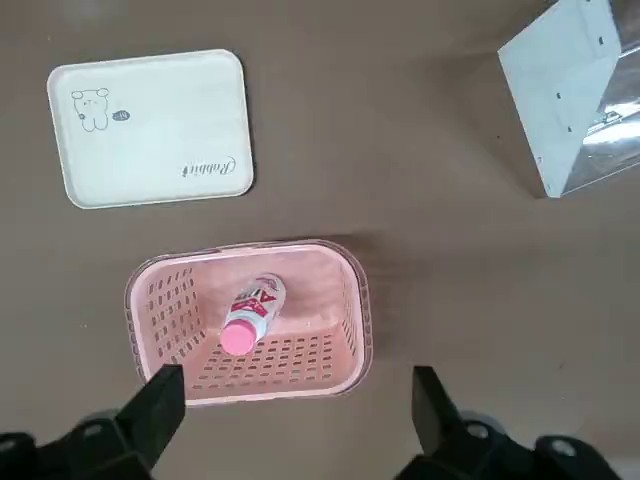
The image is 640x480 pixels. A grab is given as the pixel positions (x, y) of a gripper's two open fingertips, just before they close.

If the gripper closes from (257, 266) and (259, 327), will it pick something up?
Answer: No

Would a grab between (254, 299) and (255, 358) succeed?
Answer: Yes

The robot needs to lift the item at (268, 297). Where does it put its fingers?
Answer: [[213, 326], [275, 326]]

